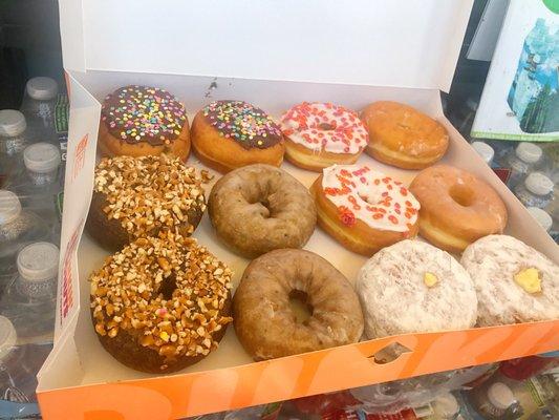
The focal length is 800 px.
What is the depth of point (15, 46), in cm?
70.2
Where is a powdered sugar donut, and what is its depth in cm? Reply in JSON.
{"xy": [414, 291], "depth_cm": 57.9}
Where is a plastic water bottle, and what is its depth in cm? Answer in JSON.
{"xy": [41, 106], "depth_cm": 70.7}
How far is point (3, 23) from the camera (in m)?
0.680
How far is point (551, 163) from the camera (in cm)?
80.9
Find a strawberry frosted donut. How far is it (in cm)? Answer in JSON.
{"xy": [364, 208], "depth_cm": 64.4}
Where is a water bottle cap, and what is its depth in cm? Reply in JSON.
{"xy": [39, 261], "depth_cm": 55.8}
